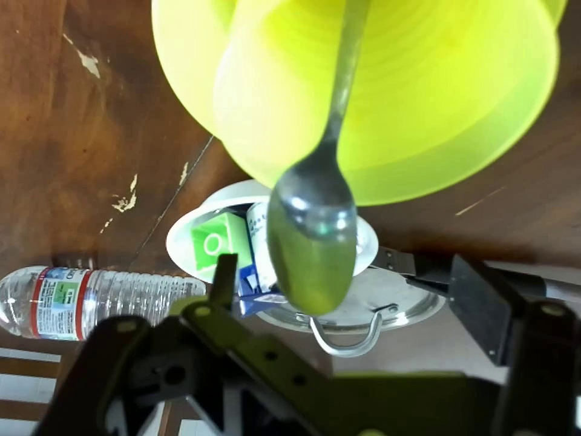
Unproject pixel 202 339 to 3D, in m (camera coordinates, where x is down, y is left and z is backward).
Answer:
(0.029, 0.021, -0.105)

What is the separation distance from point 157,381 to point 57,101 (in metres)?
0.17

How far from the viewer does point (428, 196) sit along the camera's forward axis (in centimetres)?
30.3

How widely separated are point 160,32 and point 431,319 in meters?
0.46

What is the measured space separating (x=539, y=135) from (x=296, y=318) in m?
0.32

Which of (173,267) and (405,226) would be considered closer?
(405,226)

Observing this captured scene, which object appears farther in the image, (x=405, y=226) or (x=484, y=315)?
(x=405, y=226)

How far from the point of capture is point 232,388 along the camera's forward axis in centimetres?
9.6

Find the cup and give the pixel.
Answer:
(431, 103)

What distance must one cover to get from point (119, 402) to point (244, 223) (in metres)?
0.20

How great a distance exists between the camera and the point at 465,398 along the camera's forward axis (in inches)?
3.55

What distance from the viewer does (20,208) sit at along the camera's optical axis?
1.013 feet

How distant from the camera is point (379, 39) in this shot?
0.17 meters

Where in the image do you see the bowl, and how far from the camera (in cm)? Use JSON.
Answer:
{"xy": [186, 60], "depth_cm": 15.6}

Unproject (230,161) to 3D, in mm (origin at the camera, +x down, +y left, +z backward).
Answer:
(-34, 36, -266)

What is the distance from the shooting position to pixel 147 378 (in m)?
0.11

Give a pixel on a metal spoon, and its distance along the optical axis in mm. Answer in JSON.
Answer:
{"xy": [313, 243], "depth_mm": 121}

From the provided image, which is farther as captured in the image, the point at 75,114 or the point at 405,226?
the point at 405,226

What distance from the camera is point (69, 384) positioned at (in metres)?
0.09

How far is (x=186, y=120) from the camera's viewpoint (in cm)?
23.5
